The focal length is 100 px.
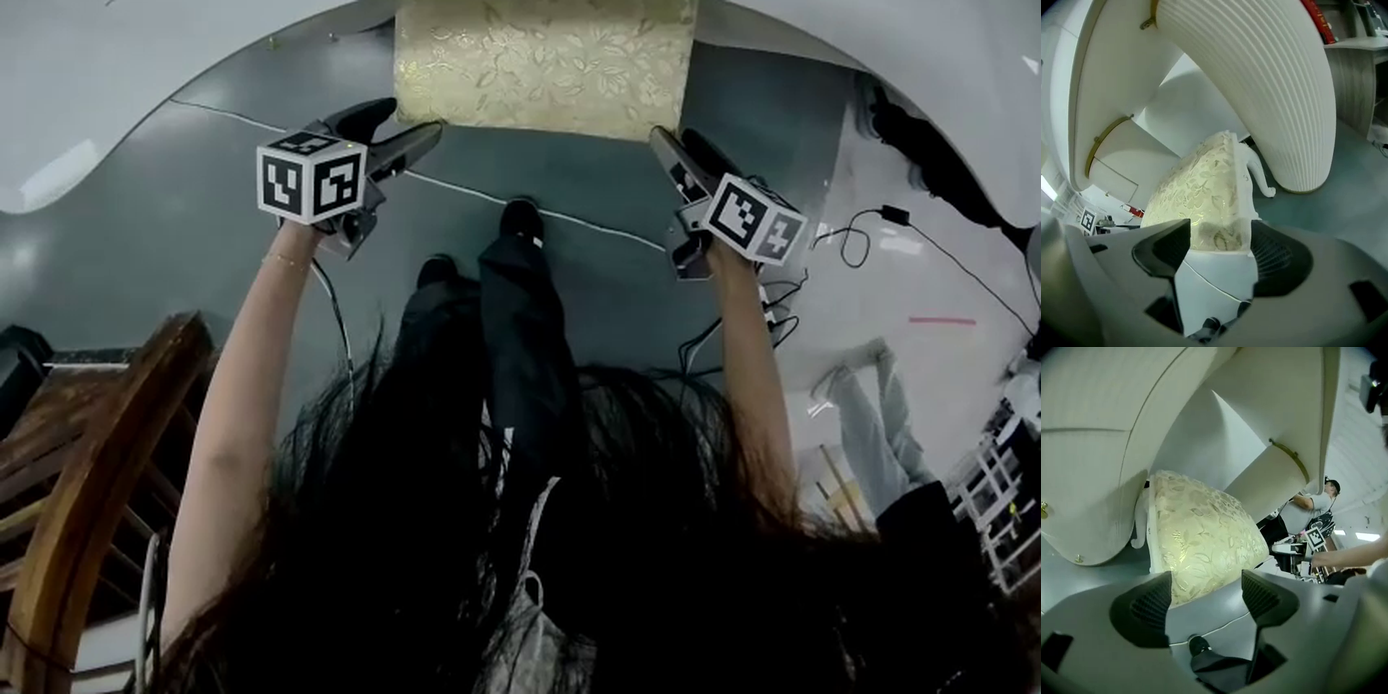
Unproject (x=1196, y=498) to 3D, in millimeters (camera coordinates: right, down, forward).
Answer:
(-34, -44, 200)

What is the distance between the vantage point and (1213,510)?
20.9cm

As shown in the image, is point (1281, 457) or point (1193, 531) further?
point (1281, 457)

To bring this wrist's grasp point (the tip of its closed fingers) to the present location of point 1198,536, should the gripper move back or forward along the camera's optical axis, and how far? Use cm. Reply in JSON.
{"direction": "forward", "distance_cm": 4.0}

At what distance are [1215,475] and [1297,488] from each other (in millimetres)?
524

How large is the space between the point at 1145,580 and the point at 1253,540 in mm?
236

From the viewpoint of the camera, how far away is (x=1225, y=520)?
0.216 m

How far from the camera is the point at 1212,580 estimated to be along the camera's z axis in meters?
0.130

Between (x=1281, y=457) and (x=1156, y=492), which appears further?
(x=1281, y=457)

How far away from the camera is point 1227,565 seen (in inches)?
6.06

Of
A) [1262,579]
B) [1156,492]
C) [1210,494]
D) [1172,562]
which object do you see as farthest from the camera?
[1210,494]

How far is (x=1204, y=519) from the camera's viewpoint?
178mm

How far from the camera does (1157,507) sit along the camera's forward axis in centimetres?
14.9

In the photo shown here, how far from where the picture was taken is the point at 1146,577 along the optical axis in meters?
0.065

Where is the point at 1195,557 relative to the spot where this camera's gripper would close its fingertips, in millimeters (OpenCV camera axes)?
(-25, -3, 21)

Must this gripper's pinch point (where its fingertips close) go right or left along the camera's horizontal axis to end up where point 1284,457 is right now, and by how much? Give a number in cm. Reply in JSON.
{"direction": "right", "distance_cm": 28.2}

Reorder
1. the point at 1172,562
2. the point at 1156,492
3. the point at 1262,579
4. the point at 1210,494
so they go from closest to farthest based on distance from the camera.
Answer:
the point at 1262,579, the point at 1172,562, the point at 1156,492, the point at 1210,494

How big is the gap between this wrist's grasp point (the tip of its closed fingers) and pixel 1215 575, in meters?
0.036

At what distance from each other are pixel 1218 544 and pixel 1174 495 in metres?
0.116

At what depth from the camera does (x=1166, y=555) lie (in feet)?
0.381

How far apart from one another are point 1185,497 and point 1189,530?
6.8cm

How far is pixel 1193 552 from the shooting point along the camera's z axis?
0.439 ft

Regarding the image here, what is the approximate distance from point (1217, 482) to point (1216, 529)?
2.048ft

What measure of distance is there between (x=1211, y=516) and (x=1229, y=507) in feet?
0.291

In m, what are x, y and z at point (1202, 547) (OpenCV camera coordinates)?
(-0.017, 0.039, 0.146)

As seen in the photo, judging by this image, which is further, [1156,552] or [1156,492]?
[1156,492]

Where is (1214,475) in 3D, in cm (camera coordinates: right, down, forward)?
(0.5, -32.6, 70.3)
